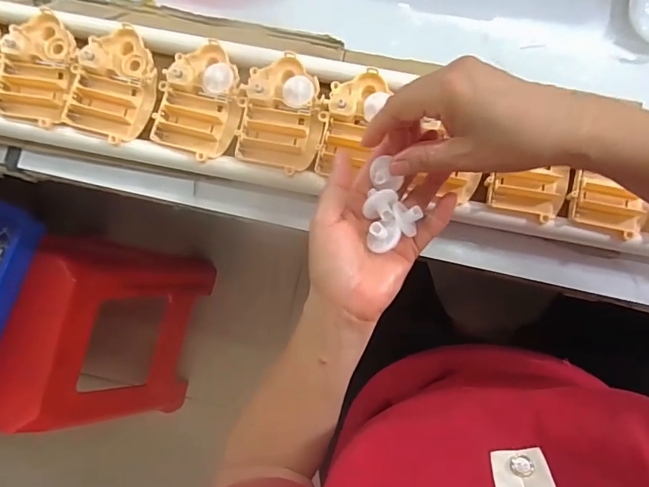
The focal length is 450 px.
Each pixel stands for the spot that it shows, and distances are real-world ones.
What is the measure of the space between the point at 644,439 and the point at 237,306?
3.794ft

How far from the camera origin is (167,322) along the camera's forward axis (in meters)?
1.103

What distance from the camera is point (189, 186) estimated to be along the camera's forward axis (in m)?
0.432

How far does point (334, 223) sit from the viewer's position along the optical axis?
31.8 centimetres

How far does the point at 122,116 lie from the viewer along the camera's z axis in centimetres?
41.8

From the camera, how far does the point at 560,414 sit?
0.276 m

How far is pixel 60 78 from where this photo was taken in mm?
429

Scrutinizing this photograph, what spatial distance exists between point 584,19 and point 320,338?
0.392 m

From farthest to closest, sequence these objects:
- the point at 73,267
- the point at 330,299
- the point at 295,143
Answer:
the point at 73,267 → the point at 295,143 → the point at 330,299

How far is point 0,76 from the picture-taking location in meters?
0.432

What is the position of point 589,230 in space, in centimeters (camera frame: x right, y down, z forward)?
(22.5, -1.0, 36.8)

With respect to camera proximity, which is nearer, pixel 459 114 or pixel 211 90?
pixel 459 114

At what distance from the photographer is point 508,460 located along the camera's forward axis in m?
0.263

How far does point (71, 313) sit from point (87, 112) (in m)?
0.481

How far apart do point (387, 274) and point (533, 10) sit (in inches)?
12.05

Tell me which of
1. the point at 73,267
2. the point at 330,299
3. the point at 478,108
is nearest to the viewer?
the point at 478,108

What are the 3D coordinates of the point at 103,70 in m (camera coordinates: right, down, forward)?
(-0.196, -0.153, 0.421)

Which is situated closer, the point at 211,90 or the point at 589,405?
the point at 589,405

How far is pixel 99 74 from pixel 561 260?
44.6cm

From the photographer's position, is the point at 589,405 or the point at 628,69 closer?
the point at 589,405

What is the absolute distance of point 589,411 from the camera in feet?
0.895

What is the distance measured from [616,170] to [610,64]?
0.756 ft

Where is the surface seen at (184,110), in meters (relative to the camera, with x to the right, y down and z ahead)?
(-0.123, -0.117, 0.413)
